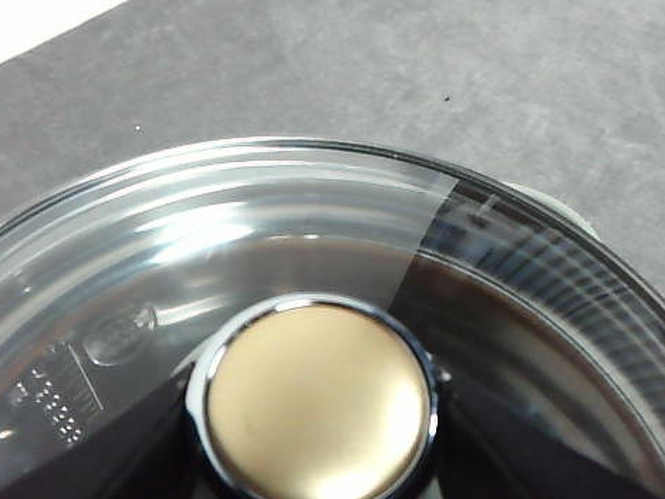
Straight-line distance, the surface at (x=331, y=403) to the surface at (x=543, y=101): 0.428 m.
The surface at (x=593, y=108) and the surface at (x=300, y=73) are 0.217 m apart.
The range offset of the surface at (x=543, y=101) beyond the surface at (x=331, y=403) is 0.375 m.
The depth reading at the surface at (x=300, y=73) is 0.496 m.
